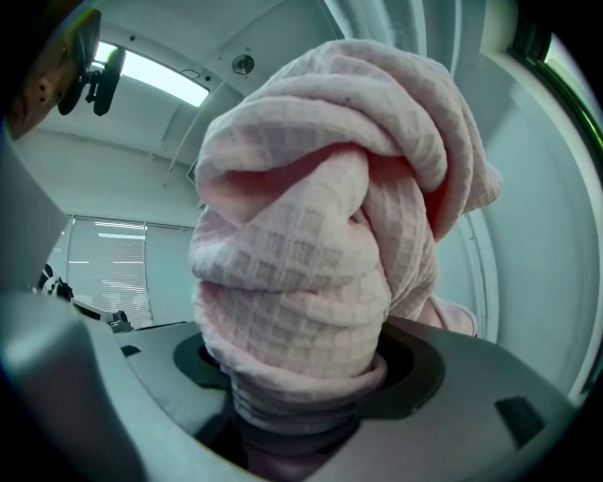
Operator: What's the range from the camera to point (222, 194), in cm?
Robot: The depth is 6.0 centimeters.
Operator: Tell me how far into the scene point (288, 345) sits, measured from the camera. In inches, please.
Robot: Approximately 1.9 inches.
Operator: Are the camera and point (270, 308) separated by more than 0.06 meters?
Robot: No.
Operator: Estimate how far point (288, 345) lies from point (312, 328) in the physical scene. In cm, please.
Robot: I'd say 1.3 centimeters.
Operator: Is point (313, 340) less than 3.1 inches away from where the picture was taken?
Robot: Yes.
